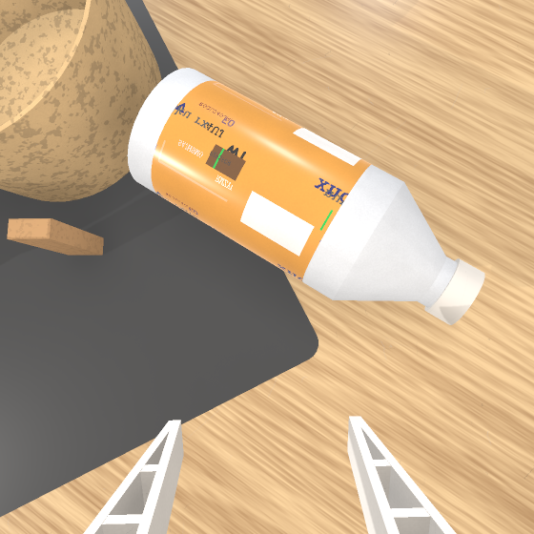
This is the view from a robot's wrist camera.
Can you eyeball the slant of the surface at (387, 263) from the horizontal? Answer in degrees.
36 deg
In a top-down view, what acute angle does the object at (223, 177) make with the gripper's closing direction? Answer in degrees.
33 deg
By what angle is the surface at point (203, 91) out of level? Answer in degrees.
34 deg
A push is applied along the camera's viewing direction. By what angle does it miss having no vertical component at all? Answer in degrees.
80 deg
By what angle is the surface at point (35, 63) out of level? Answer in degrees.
0 deg
